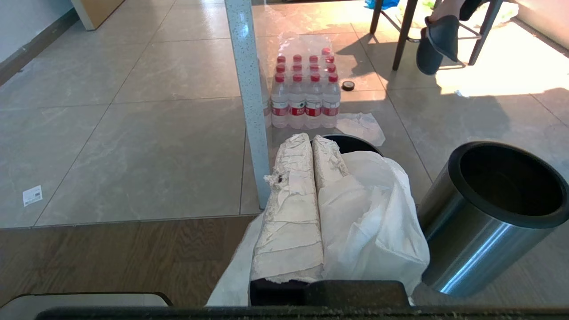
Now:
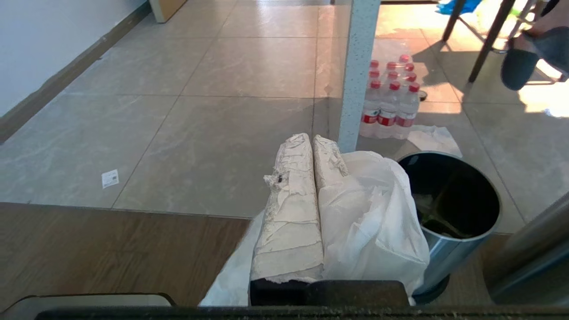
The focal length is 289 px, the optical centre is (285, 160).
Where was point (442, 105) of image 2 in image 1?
[369, 93]
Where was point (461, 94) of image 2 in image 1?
[386, 82]
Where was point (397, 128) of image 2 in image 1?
[324, 117]
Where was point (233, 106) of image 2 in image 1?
[167, 110]
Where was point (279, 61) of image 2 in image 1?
[214, 62]
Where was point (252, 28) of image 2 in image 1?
[188, 31]
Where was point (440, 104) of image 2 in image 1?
[367, 92]
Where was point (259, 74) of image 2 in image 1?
[194, 76]
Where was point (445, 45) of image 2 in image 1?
[373, 37]
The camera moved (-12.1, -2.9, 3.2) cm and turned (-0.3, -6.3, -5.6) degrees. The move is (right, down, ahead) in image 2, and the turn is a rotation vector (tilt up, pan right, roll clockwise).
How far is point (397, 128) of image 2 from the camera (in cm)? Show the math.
Same point in image 1: (324, 117)
Lens distortion: small
Without the rotation = (324, 117) rotated by (0.3, 6.3, 5.6) degrees = (361, 120)
Shift in x = 361 - 397 = -36 px
Pixels from centre = 361 - 285 = 76 px
Depth = (focal length * move right - pixels from centre * move ahead) / shift = (289 * (-12.1) - 76 * 3.2) / (-36) = (-3496.9 - 243.2) / (-36) = -3740.1 / (-36) = 103.9 cm
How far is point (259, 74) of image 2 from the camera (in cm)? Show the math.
Same point in image 1: (194, 76)
Lens distortion: small
Without the rotation = (194, 76) rotated by (0.3, 6.3, 5.6) degrees = (236, 70)
Shift in x = 236 - 259 = -23 px
Pixels from centre = 236 - 285 = -49 px
Depth = (focal length * move right - pixels from centre * move ahead) / shift = (289 * (-12.1) - (-49) * 3.2) / (-23) = (-3496.9 - (-156.8)) / (-23) = -3340.1 / (-23) = 145.2 cm
